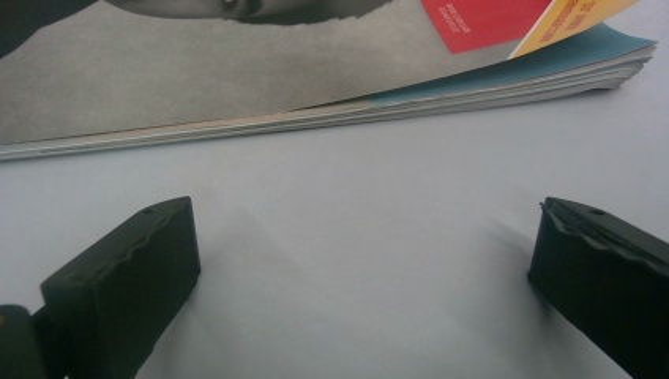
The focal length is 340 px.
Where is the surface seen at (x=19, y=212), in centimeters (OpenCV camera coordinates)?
(-9.7, 0.7, 10.5)

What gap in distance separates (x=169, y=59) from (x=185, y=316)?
0.099 meters

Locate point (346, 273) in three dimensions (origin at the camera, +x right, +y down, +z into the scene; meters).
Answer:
(0.003, 0.023, 0.095)

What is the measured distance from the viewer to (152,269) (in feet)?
0.222

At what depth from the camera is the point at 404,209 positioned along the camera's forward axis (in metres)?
0.103

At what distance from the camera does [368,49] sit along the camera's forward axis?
133 mm

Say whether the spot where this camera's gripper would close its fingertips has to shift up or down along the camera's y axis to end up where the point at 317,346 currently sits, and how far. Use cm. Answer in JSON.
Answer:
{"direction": "down", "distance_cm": 3.3}

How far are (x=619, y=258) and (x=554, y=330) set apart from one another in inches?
1.03

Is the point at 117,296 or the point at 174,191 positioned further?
the point at 174,191

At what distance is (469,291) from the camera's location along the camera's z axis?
9.2 centimetres

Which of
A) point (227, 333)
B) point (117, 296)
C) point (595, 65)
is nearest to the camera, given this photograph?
point (117, 296)

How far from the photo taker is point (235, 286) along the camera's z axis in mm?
87

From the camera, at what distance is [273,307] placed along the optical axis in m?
0.091

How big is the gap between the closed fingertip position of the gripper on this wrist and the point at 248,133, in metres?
0.046

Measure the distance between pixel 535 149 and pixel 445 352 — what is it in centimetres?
7.2

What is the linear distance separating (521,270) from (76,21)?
18.7 cm

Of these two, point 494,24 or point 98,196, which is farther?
point 494,24

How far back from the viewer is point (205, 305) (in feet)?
0.266

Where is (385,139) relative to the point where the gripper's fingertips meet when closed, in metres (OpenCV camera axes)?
(0.009, -0.023, 0.002)

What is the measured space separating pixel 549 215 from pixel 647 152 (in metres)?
0.069

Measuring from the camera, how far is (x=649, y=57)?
0.118m

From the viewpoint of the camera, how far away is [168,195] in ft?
0.336

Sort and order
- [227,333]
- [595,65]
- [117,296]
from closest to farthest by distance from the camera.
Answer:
[117,296]
[227,333]
[595,65]

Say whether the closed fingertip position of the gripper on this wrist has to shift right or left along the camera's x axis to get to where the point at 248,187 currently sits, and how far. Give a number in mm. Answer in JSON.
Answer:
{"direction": "left", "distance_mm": 36}

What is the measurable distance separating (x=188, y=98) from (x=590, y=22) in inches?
5.75

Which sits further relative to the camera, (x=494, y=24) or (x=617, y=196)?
(x=494, y=24)

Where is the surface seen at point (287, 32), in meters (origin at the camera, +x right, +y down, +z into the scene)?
(-0.018, -0.063, 0.138)
